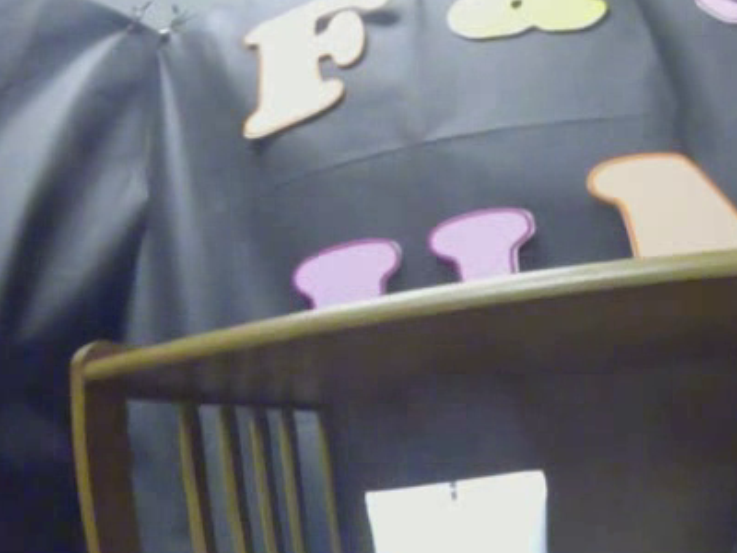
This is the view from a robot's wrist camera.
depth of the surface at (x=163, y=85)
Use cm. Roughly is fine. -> From where the picture was taken, the surface at (x=163, y=85) is about 114 cm away.
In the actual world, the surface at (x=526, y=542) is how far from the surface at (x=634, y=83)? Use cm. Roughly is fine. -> The vector from the surface at (x=526, y=542) to the surface at (x=634, y=83) has a length of 73 cm.
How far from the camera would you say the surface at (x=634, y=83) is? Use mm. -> Along the camera's viewing axis, the surface at (x=634, y=83) is 688 mm out.
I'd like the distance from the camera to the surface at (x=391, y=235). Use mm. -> Looking through the camera, the surface at (x=391, y=235) is about 780 mm away.
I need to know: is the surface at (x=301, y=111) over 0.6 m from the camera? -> yes
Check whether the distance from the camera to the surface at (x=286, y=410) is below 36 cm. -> no
